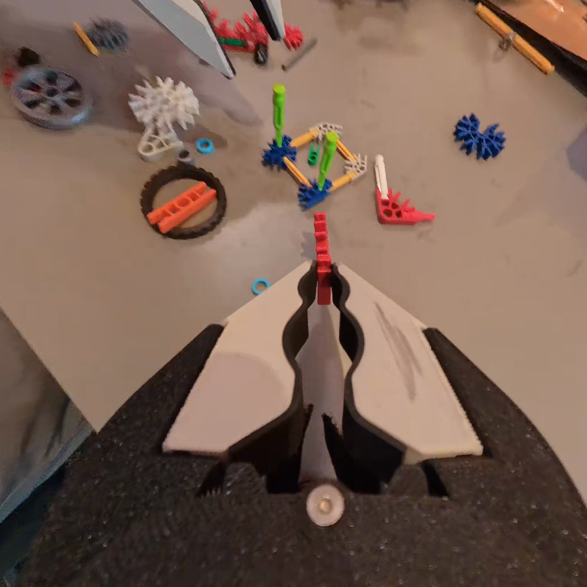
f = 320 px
Depth of point [10, 318] from the viewer?
[1] 6.6 inches [2] 3.3 inches
=> 1
Depth of point [418, 91] from the viewer?
[1] 29.2 inches [2] 19.9 inches [3] 13.6 inches [4] 9.3 inches
=> 4
Depth of point [331, 517] from the viewer?
[1] 2.0 inches [2] 4.0 inches [3] 1.0 inches [4] 0.5 inches
=> 1
